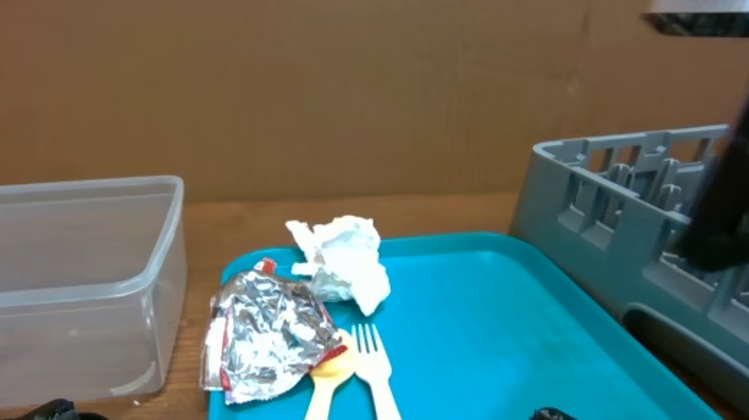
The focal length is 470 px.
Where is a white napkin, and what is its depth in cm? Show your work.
Location: (347, 274)
Opposite edges: (294, 273), (378, 260)
Size in the image = sqrt((378 - 294)**2 + (273 - 260)**2) = 85 px
Actual size ~ 7.3 cm
Depth = focal length * actual size / size in the image = 470 * 7.3 / 85 = 40.4 cm
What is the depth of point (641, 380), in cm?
31.8
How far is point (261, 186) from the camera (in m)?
0.615
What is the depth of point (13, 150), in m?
0.588
